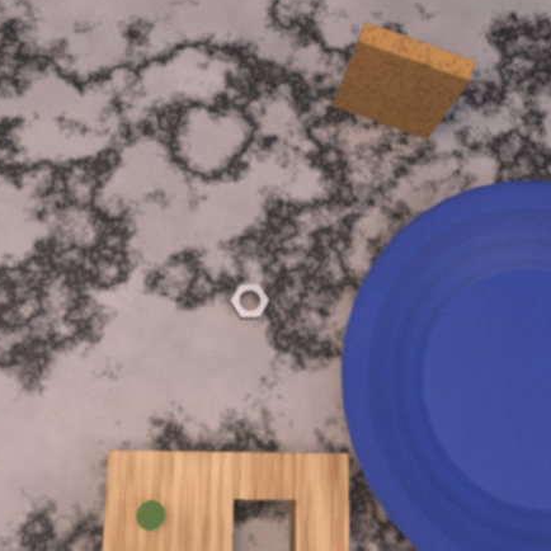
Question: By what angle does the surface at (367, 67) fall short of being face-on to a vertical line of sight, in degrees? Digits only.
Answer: 90

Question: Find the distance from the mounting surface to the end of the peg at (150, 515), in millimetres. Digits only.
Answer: 8

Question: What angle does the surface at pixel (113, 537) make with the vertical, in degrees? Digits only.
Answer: 90

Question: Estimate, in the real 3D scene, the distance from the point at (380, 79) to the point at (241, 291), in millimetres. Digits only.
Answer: 149

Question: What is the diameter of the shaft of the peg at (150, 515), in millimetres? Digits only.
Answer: 15

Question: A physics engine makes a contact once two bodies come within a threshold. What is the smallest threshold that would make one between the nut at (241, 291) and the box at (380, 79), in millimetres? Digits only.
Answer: 131

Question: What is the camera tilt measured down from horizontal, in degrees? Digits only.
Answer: 75

